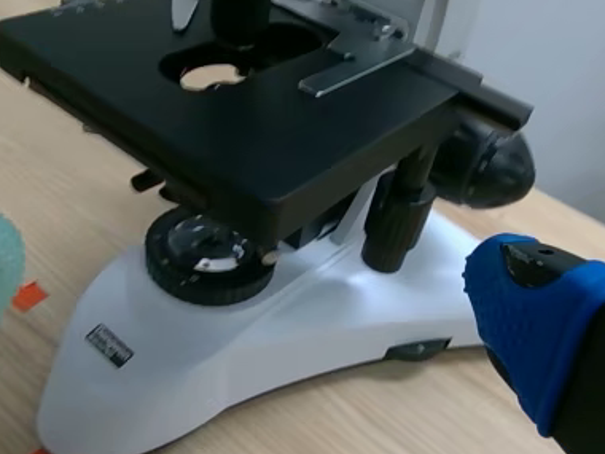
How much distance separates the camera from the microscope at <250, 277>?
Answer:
0.289 m.
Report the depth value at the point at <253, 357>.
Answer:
0.295 m.
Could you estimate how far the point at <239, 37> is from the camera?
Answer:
0.246 m.
